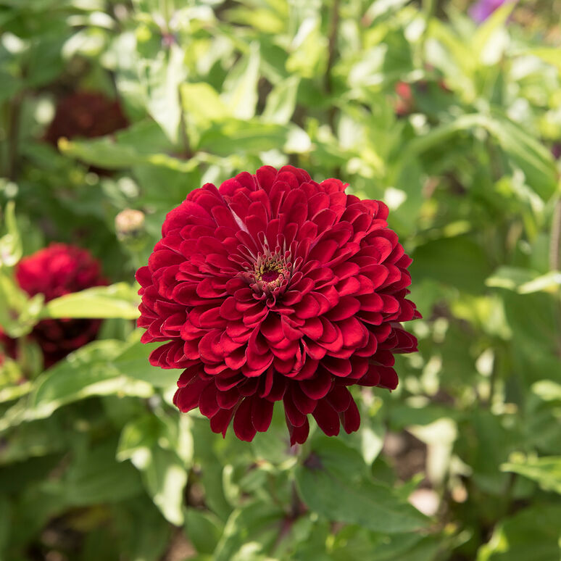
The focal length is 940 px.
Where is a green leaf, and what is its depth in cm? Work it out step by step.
Location: (127, 148)
Edge pixels: (59, 147), (195, 164)
Span in the image = sqrt((195 - 59)^2 + (164 - 147)^2) = 137 px
Real span ≈ 6.9 cm
Depth = focal length * real span / span in the image = 940 * 6.9 / 137 = 47.3 cm
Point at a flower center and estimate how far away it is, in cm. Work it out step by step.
Location: (268, 272)
Edge pixels: (253, 291), (286, 251)
Span in the image = sqrt((286 - 253)^2 + (291 - 251)^2) = 52 px
Real span ≈ 1.8 cm
Depth = focal length * real span / span in the image = 940 * 1.8 / 52 = 32.5 cm
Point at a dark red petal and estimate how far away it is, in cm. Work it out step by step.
Location: (244, 421)
Edge pixels: (243, 399), (244, 440)
Span in the image = sqrt((244 - 243)^2 + (440 - 399)^2) = 41 px
Real span ≈ 1.4 cm
Depth = focal length * real span / span in the image = 940 * 1.4 / 41 = 32.1 cm
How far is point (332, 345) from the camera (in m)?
0.303
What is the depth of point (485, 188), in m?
0.548
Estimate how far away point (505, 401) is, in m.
0.615
